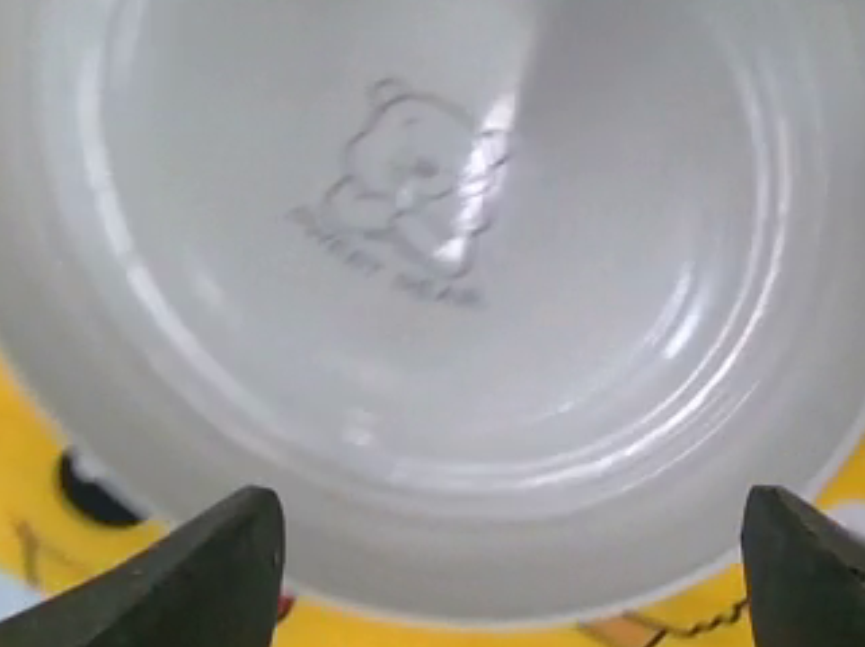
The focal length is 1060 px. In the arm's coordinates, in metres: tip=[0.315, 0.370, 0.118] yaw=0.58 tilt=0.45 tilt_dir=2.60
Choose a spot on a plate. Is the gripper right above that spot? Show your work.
Plate: pixel (416, 160)
Spot straight below the gripper: (594, 281)
Gap right in the picture ≈ -0.037 m
Gap up in the picture ≈ 0.023 m
Picture right, in the arm's axes = (cos(yaw), sin(yaw)) = (cos(0.58), sin(0.58)) = (0.836, 0.548)
Picture up, in the arm's axes = (-sin(yaw), cos(yaw)) = (-0.548, 0.836)
Move = gap right × picture right + gap up × picture up = -0.037 × (0.836, 0.548) + 0.023 × (-0.548, 0.836) = (-0.044, -0.001) m
Target = tip + move = (0.315, 0.370) + (-0.044, -0.001) = (0.271, 0.369) m
Distance to move = √((-0.044)² + (-0.001)²) = 0.044 m
Lined up (within 0.02 m)? 0.044 ≥ 0.02, so no
